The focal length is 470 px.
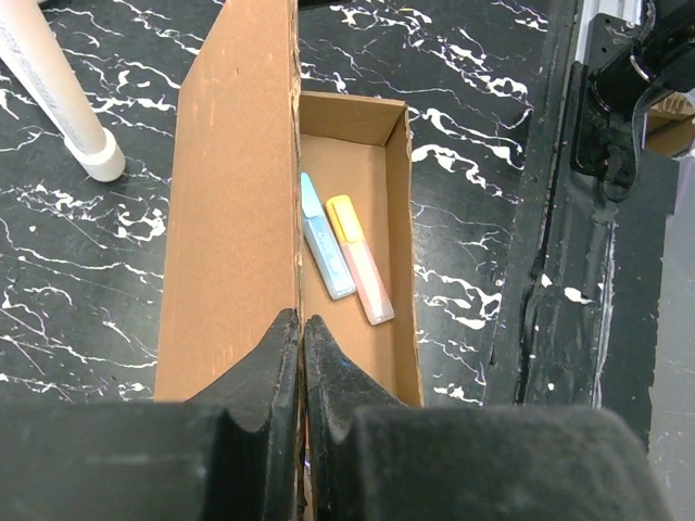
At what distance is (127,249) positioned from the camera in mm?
387

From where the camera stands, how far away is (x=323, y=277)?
1.344 feet

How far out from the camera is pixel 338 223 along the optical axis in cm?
41.4

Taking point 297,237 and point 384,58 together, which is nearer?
point 297,237

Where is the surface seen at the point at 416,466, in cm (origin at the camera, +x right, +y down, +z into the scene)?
(0.4, 1.3, 3.1)

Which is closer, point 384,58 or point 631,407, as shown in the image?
point 631,407

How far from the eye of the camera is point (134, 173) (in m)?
0.405

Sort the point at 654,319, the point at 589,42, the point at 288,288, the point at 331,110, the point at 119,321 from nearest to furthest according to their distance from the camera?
the point at 288,288 < the point at 119,321 < the point at 331,110 < the point at 654,319 < the point at 589,42

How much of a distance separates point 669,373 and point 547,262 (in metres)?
0.149

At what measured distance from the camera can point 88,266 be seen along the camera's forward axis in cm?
37.7

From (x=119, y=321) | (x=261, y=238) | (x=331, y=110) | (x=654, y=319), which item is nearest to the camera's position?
(x=261, y=238)

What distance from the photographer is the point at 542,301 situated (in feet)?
1.497

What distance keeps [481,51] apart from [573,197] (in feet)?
0.597

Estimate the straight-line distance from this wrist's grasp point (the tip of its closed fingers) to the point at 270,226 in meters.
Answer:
0.036

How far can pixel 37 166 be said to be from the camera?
38.9 cm

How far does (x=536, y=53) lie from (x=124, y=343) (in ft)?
1.678

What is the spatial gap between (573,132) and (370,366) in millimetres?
328

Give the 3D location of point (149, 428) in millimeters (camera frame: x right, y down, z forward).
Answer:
(-14, 12, 31)

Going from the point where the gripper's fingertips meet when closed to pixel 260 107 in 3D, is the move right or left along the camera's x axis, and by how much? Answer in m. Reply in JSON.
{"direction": "left", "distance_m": 0.020}

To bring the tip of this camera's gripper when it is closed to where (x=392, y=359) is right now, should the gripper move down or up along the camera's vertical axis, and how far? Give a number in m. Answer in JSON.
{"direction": "down", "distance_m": 0.066}

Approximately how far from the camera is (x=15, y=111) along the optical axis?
0.397 meters

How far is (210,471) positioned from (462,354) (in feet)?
1.350

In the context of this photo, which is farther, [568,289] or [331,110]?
[568,289]

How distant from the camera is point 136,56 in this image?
1.422 feet

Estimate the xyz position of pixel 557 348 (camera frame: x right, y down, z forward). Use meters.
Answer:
(0.192, 0.081, 0.446)

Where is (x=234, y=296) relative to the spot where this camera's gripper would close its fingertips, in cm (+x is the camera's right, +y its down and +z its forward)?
(-3.1, -0.5, 3.7)

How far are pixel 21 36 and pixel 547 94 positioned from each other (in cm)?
48.1
